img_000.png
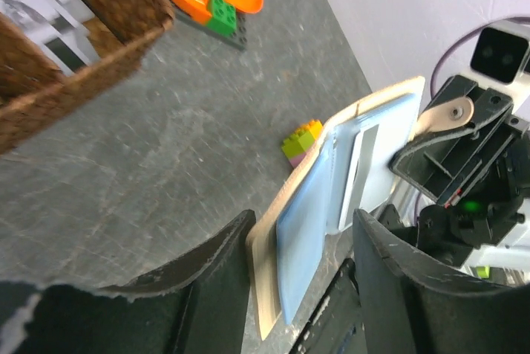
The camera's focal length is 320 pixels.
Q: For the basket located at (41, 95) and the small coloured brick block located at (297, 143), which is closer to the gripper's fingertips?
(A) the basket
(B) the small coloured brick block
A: (A)
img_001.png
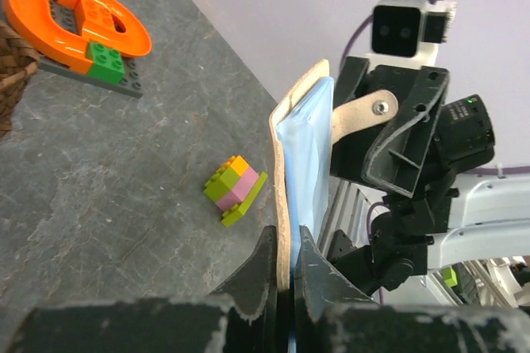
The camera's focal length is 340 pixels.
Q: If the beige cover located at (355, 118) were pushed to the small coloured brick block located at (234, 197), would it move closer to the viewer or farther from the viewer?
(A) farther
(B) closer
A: (A)
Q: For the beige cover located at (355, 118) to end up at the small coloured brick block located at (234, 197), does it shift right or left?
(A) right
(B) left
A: (B)
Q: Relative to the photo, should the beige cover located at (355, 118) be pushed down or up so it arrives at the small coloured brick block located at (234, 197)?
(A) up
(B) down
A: (B)
